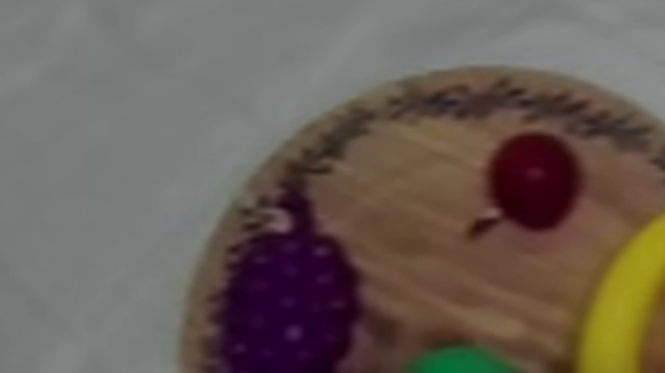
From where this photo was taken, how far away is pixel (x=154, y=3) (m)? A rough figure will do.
roughly 0.63 meters

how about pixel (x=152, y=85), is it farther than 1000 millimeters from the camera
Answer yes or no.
no

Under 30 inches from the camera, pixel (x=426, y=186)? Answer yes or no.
yes

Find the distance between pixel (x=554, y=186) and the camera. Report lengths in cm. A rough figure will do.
roughly 47 centimeters

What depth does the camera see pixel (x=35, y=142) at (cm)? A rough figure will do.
roughly 61 centimeters

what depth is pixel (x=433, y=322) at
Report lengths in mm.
roughly 492 millimeters

